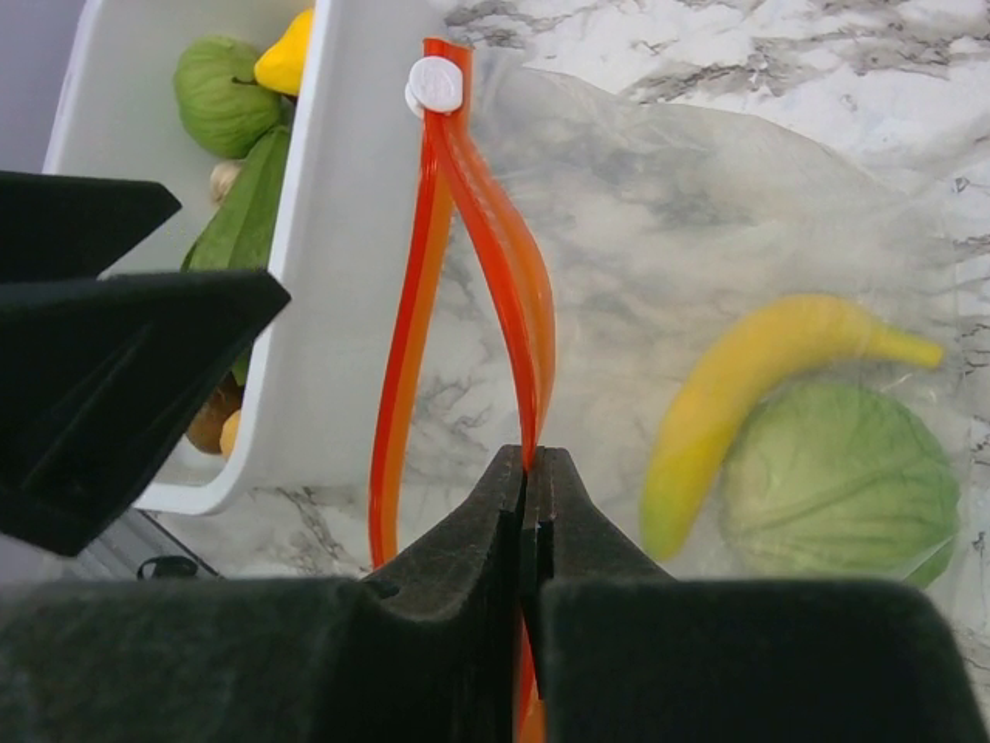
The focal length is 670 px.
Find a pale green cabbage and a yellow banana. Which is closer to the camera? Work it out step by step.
Pale green cabbage: at (840, 488), depth ≈ 26.1 cm
Yellow banana: at (808, 332), depth ≈ 30.0 cm
Compare the depths: 26.1 < 30.0
Answer: pale green cabbage
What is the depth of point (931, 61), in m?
0.359
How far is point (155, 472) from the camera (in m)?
0.177
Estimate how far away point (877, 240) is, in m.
0.354
